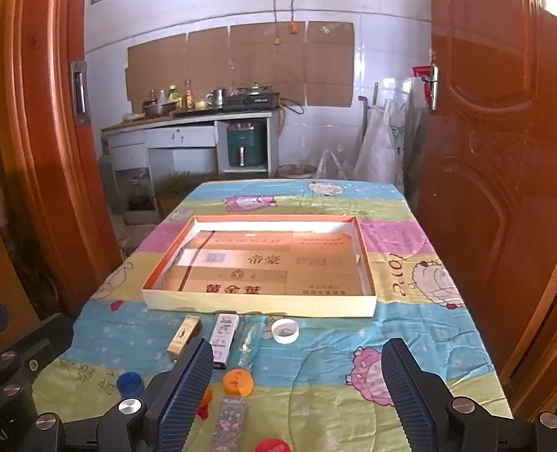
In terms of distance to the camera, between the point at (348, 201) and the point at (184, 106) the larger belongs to the point at (184, 106).
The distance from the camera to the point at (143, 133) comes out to 188.3 cm.
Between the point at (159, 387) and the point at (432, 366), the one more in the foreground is the point at (159, 387).
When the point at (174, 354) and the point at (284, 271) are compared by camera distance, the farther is the point at (284, 271).
